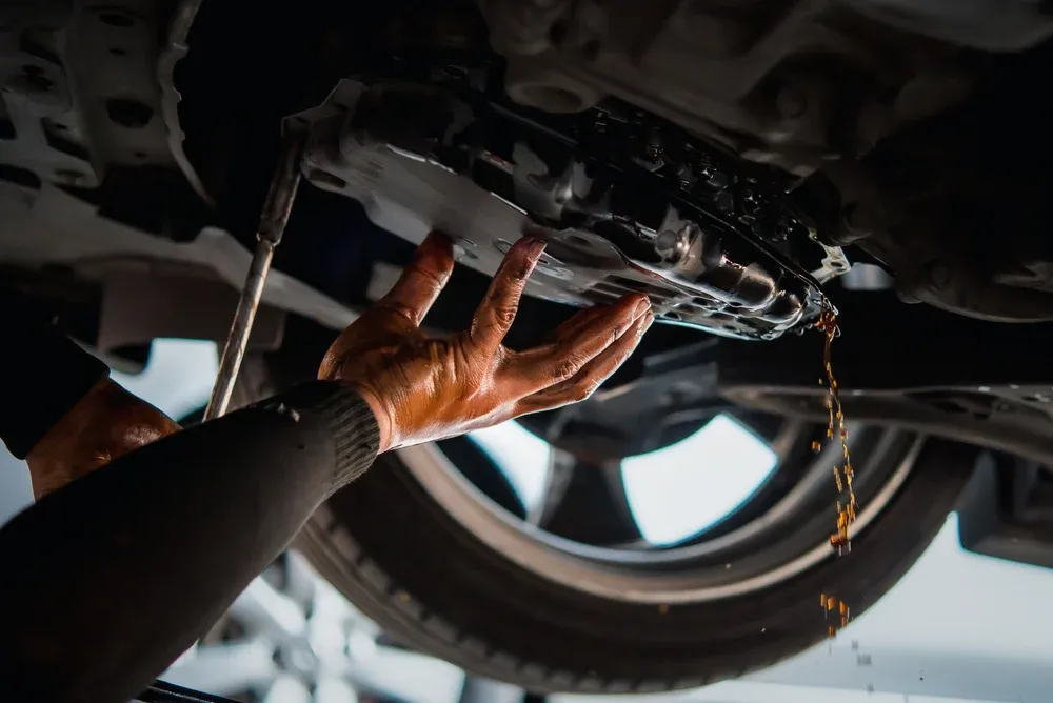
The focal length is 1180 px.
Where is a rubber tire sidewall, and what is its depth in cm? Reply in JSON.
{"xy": [576, 623], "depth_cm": 110.7}
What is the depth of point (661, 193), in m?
0.733
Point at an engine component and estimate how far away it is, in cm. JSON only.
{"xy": [571, 202], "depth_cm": 72.4}
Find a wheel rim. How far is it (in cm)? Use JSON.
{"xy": [699, 556], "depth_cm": 118.5}
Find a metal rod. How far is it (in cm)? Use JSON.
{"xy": [257, 270], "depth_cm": 81.3}
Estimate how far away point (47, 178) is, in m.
0.826
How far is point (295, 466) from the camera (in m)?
0.668
